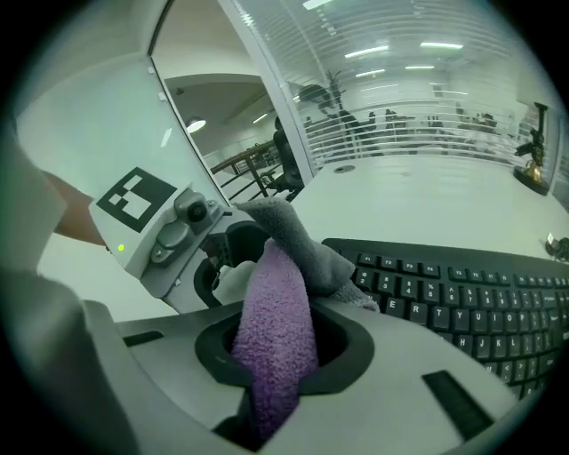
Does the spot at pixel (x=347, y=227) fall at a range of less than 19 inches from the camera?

Yes.

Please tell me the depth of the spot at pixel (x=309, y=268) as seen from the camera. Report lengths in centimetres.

9.5 centimetres.

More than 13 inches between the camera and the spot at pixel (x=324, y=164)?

Yes.

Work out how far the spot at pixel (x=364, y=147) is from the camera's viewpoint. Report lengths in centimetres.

38.3 centimetres.

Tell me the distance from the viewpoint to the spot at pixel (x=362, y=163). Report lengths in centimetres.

37.2 centimetres.

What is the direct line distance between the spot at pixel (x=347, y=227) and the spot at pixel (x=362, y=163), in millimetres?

312 millimetres.

